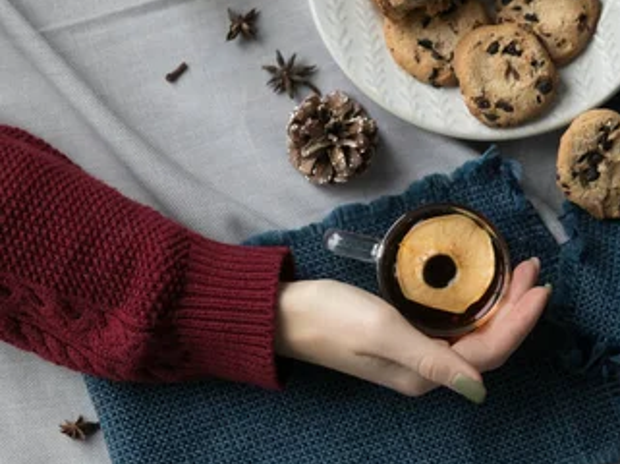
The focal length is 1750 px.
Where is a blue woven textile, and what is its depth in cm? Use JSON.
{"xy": [358, 424], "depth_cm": 111.1}
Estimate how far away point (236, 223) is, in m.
1.143
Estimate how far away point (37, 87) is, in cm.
114.7
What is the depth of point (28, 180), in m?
1.079
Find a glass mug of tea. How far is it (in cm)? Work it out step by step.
Pixel: (435, 267)
Edges: (325, 232), (507, 289)
Size in the image = sqrt((507 - 325)**2 + (289 - 232)**2) = 191 px
Real size ~ 11.8 cm
Depth = focal length * real size / size in the image = 1750 * 11.8 / 191 = 108.1 cm
